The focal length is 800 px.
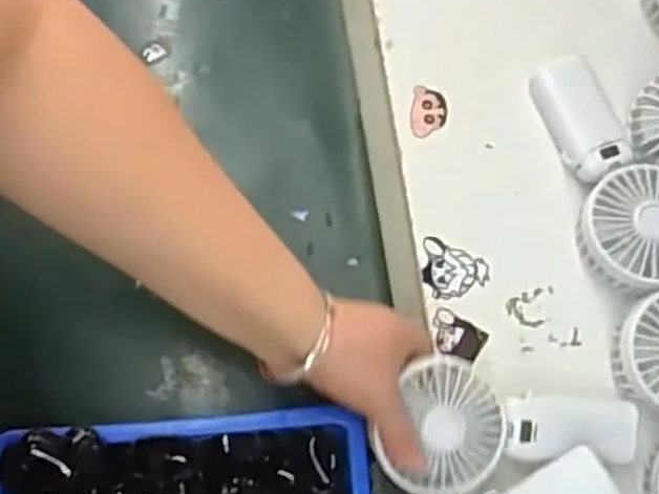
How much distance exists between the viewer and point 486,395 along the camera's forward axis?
20.40 inches

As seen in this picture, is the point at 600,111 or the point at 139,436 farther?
the point at 600,111

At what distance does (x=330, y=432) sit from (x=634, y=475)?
216mm

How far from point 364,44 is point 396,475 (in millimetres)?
337

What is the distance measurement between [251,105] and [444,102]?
0.162m

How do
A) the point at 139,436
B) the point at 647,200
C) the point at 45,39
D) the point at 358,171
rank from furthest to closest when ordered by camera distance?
1. the point at 358,171
2. the point at 647,200
3. the point at 139,436
4. the point at 45,39

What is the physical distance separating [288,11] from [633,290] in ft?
1.163

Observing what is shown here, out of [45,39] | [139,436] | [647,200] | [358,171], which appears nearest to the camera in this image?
[45,39]

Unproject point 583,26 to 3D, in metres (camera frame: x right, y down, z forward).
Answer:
(0.190, -0.164, 0.624)

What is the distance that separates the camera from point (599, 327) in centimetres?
58.7

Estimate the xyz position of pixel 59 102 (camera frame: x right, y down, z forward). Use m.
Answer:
(-0.121, -0.065, 0.355)

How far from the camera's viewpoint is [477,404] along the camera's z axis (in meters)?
0.519

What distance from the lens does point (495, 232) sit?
23.76 inches

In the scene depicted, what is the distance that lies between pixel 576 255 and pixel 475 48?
17.4 cm

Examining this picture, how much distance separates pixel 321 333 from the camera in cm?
45.6

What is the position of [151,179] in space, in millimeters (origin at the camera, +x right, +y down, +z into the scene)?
(-86, -32, 386)

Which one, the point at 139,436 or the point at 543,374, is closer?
the point at 139,436

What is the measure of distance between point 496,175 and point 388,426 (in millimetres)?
228

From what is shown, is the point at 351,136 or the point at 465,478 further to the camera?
the point at 351,136

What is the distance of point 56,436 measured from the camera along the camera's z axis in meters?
0.495

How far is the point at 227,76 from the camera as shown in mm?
685

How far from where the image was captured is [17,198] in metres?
0.383

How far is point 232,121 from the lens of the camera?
0.674 metres
